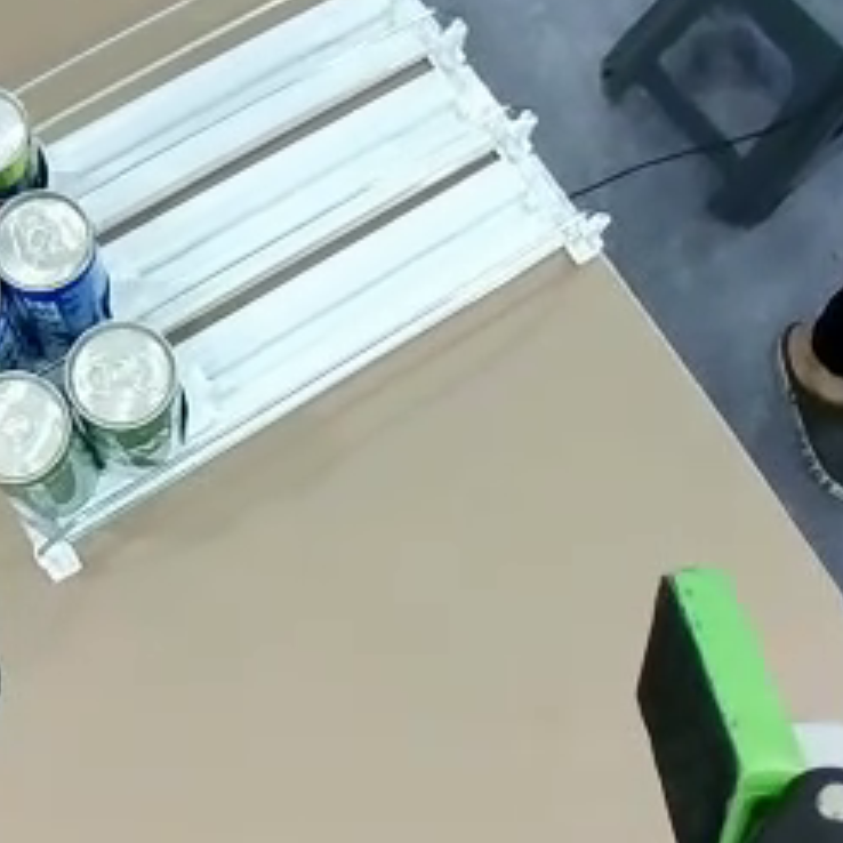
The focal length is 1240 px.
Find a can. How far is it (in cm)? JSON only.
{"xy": [118, 375], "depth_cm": 55.9}
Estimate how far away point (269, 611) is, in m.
0.66
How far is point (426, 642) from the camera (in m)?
0.66
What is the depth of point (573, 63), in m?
1.82
